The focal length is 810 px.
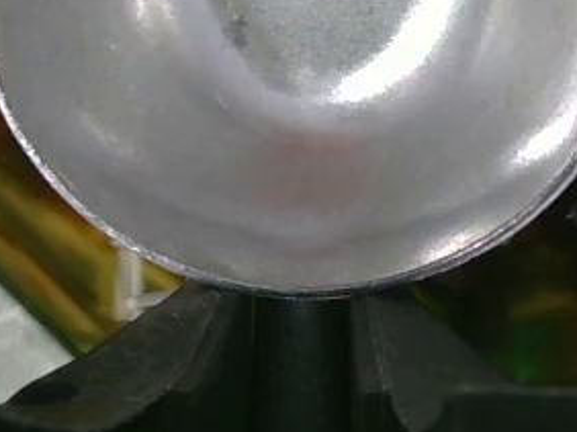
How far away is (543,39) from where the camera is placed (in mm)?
103

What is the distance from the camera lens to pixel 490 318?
0.150m

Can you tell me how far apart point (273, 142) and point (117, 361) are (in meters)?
0.044

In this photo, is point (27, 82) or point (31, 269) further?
point (31, 269)

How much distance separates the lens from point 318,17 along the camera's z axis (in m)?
0.118

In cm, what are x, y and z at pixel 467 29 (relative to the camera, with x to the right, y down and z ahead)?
(2.5, -2.7, 11.2)

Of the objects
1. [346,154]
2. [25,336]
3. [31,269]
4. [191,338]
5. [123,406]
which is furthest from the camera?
[25,336]

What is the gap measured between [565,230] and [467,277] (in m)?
0.021

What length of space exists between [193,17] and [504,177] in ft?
0.167

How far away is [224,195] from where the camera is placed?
4.50 inches

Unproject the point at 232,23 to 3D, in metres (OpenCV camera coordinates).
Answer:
(-0.008, -0.029, 0.119)

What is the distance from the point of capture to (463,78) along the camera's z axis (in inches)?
4.39

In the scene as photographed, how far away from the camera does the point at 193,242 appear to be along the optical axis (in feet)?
0.360

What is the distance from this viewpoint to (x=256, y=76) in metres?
0.120

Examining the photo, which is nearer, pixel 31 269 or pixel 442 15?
pixel 442 15

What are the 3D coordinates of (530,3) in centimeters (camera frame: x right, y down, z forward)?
(3.2, -2.8, 10.4)

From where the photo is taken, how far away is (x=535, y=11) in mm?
103

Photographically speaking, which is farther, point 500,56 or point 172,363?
point 500,56

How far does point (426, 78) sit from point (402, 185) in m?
0.017

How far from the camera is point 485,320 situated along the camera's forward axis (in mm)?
149

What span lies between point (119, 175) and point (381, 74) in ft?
0.133

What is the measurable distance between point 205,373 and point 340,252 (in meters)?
0.032

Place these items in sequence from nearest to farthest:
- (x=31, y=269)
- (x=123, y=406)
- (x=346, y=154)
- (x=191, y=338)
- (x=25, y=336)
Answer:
(x=123, y=406) → (x=191, y=338) → (x=346, y=154) → (x=31, y=269) → (x=25, y=336)
